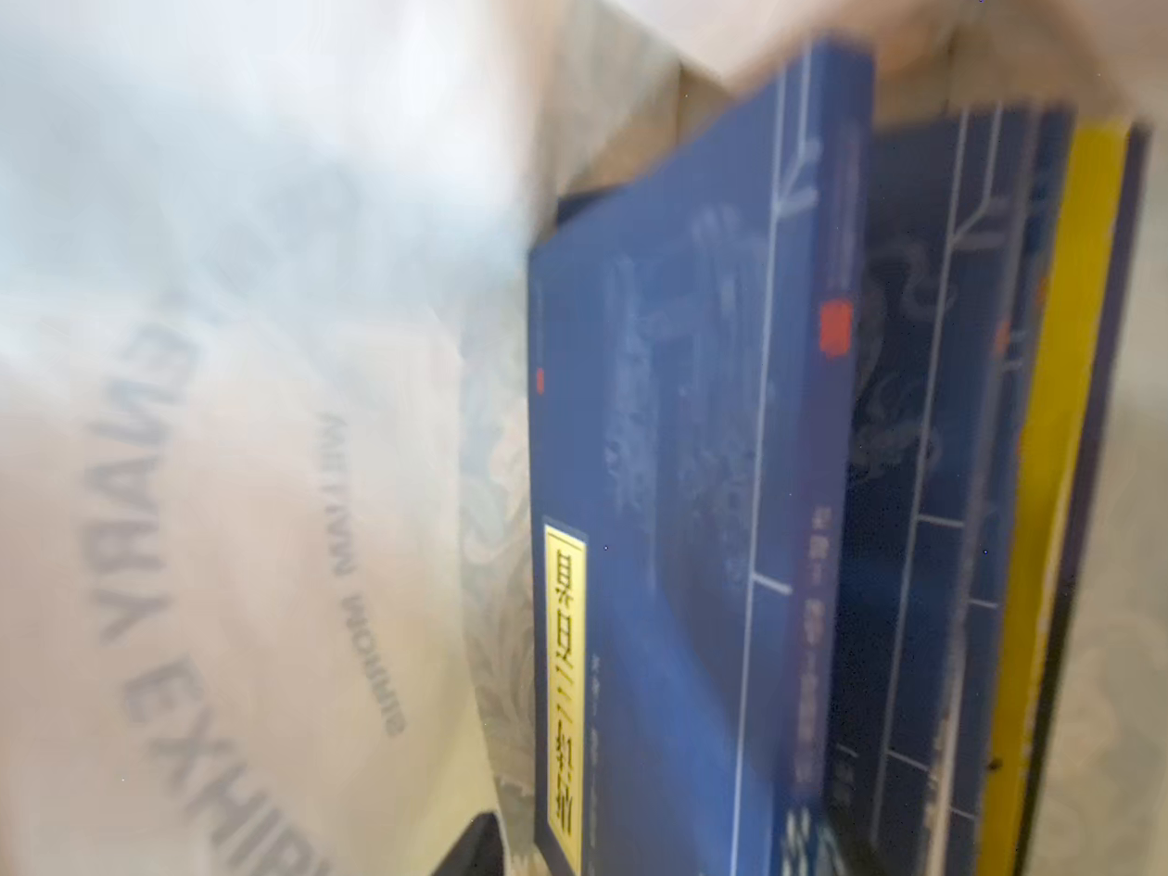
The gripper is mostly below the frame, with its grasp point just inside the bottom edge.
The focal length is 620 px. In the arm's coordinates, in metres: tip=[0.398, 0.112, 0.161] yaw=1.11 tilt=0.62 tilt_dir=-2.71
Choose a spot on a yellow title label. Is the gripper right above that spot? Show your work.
Yellow title label: pixel (565, 552)
Going straight down, the gripper lands at: (703, 807)
Error right in the image ≈ -0.060 m
Error up in the image ≈ 0.028 m
Image right, in the arm's axes = (cos(yaw), sin(yaw)) = (cos(1.11), sin(1.11)) = (0.445, 0.896)
Image up, in the arm's axes = (-sin(yaw), cos(yaw)) = (-0.896, 0.445)
Move = error right * image right + error up * image up = -0.060 * (0.445, 0.896) + 0.028 * (-0.896, 0.445) = (-0.052, -0.041) m
Goal = tip + move = (0.398, 0.112) + (-0.052, -0.041) = (0.346, 0.071) m
Distance to move = sqrt((-0.052)^2 + (-0.041)^2) = 0.066 m
Lined up (within 0.02 m)? 0.066 >= 0.02, so no
